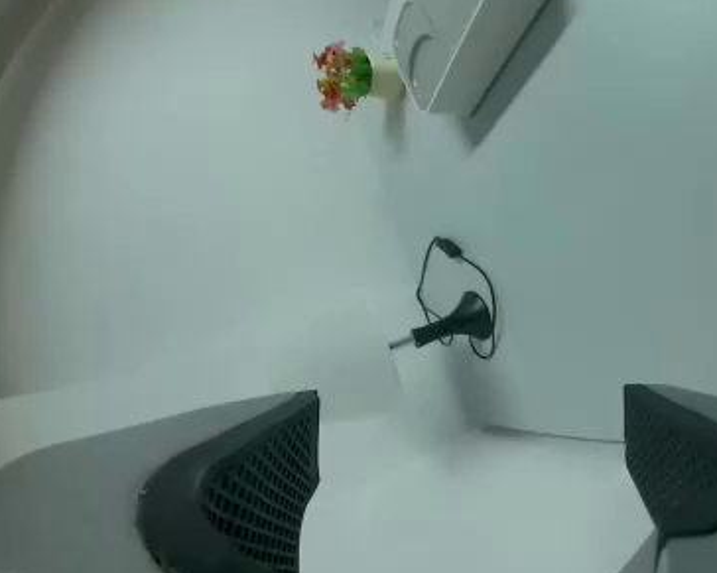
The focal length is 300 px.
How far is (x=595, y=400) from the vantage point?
0.306 m

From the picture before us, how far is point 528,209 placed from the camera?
13.32 inches

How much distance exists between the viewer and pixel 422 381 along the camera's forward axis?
758 mm

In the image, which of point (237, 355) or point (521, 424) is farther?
point (237, 355)

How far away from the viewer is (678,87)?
112 mm

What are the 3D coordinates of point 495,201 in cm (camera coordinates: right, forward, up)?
(20.2, 40.2, 12.8)

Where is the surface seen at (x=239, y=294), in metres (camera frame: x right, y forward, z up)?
(-0.391, 1.023, -0.031)

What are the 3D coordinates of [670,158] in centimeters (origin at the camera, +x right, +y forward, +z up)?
(25.8, 14.3, 10.5)

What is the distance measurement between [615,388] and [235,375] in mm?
769

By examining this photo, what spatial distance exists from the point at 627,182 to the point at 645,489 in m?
0.277

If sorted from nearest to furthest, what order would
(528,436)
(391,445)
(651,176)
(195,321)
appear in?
(651,176) → (528,436) → (391,445) → (195,321)

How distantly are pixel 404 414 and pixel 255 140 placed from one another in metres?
1.141

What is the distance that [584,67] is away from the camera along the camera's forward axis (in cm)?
19.2

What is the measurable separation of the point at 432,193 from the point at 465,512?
1.915ft

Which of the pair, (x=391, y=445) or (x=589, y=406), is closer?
(x=589, y=406)

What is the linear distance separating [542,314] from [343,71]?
2.028 feet

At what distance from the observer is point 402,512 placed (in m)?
0.473

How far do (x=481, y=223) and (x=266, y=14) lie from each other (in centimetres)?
193.5

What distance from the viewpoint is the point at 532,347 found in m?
0.407

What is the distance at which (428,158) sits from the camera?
56.9cm

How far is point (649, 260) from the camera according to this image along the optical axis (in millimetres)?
194

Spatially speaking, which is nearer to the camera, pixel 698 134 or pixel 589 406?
pixel 698 134

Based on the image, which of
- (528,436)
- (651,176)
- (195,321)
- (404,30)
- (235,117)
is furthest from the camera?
(235,117)
